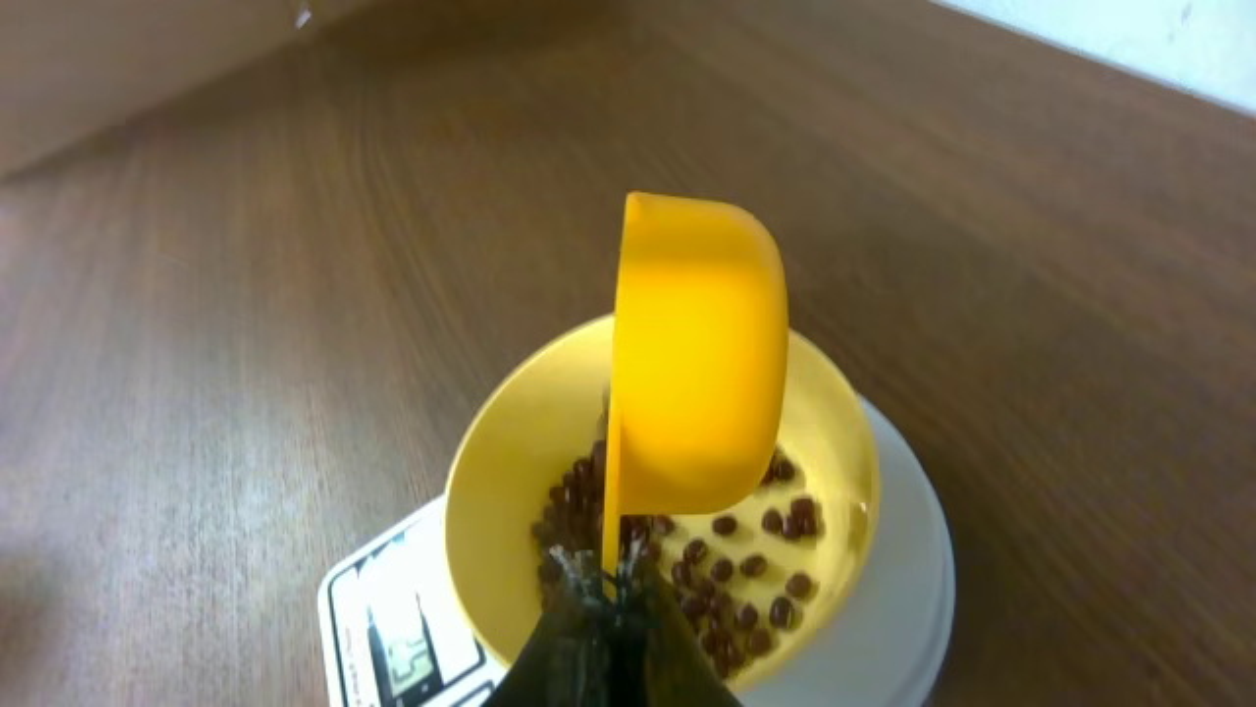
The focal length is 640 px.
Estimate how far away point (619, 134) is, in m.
0.441
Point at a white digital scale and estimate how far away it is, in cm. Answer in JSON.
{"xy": [407, 658], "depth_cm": 22.6}
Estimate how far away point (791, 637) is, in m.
0.175
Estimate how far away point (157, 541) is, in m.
0.317
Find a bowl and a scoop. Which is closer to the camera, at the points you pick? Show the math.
Bowl: at (534, 425), depth: about 21.2 cm
Scoop: at (699, 346), depth: about 10.1 cm
Compare the depths: 10.1 < 21.2
Closer to the camera: scoop
